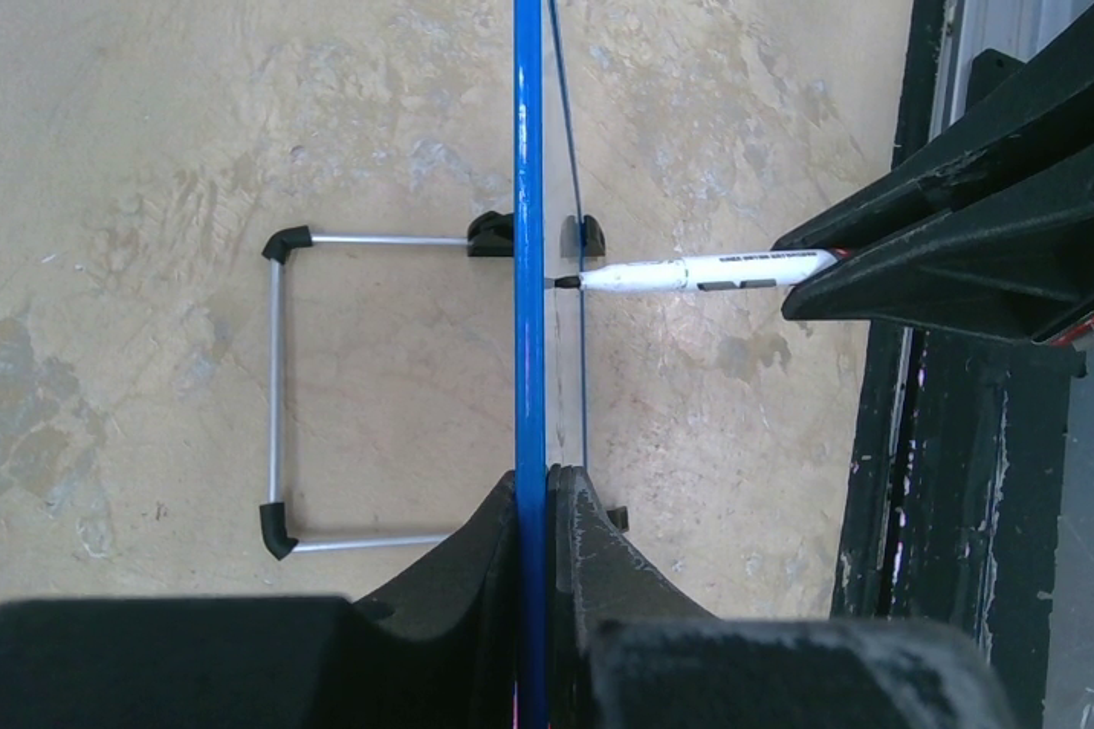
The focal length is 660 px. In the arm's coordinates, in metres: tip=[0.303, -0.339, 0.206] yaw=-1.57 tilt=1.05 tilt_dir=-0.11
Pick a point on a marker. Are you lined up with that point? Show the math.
Marker: at (705, 274)
Spot straight below the gripper: (488, 492)
Gap right in the image ≈ 0.044 m
Gap up in the image ≈ 0.057 m
Image right, in the arm's axes = (cos(yaw), sin(yaw)) = (cos(-1.57), sin(-1.57)) = (0.001, -1.000)
Image up, in the arm's axes = (-sin(yaw), cos(yaw)) = (1.000, 0.001)
Move = gap right × image right + gap up × image up = 0.044 × (0.001, -1.000) + 0.057 × (1.000, 0.001) = (0.057, -0.044) m
New position = tip + move = (0.303, -0.339) + (0.057, -0.044) = (0.360, -0.383) m
Length of the move = √(0.057² + (-0.044)²) = 0.072 m
Lined up (within 0.02 m)? 0.072 ≥ 0.02, so no
